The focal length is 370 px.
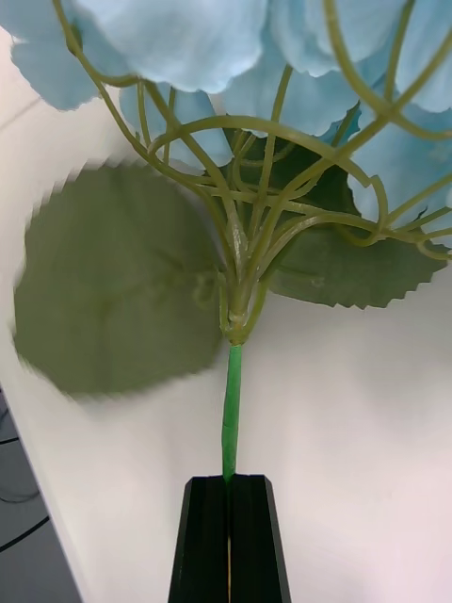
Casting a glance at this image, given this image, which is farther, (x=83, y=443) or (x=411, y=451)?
(x=83, y=443)

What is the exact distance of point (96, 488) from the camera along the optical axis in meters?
0.17

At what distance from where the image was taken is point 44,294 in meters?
0.16

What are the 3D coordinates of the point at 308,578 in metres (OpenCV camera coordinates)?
(0.034, 0.108, 0.143)

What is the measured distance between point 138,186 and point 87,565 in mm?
177

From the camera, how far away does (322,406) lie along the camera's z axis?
137mm

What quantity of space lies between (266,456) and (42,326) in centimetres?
11.2

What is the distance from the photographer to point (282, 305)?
13.8 centimetres

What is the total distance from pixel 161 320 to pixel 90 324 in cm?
3.3

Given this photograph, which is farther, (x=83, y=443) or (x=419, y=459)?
(x=83, y=443)

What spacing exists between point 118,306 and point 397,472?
0.403 feet

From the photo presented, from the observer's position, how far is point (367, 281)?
0.12 metres

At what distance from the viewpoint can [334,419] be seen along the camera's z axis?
13.5 centimetres

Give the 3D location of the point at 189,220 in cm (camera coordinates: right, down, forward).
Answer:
(-1.1, -3.0, 13.4)

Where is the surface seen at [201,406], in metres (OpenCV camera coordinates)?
(-0.008, 0.042, 0.151)

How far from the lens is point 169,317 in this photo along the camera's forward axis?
0.487 ft

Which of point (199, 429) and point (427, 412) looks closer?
point (427, 412)

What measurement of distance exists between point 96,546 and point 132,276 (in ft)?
0.42

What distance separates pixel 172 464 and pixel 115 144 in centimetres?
13.7

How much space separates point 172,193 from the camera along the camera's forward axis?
14.0 cm

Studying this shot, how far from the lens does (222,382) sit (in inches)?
5.80
